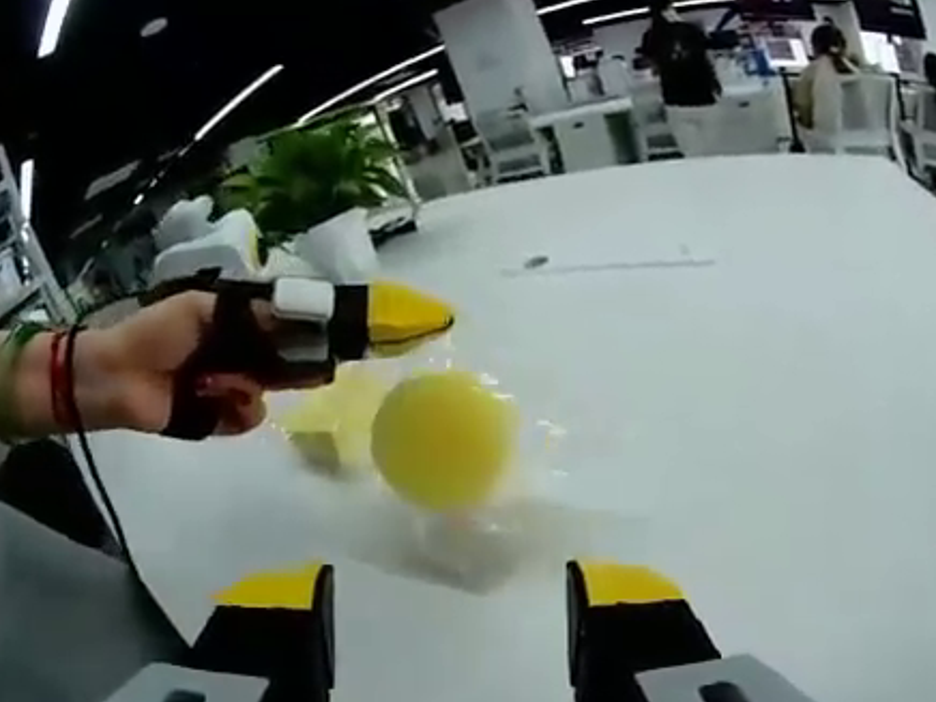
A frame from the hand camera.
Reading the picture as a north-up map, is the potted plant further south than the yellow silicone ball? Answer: no
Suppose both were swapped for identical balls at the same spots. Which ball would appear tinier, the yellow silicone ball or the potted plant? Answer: the potted plant
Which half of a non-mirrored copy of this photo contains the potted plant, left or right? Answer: left
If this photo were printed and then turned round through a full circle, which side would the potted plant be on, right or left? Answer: left
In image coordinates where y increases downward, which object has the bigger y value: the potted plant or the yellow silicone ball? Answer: the yellow silicone ball
